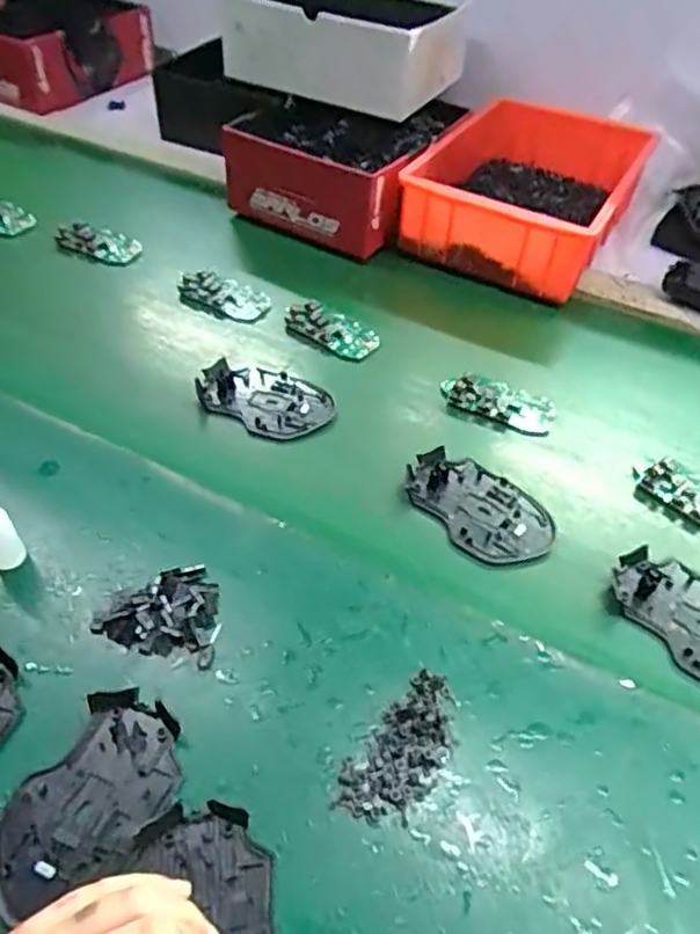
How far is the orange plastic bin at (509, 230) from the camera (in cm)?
79.0
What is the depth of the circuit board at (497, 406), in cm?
60.2
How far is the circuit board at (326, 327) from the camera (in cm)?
66.4
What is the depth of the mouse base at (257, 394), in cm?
59.9
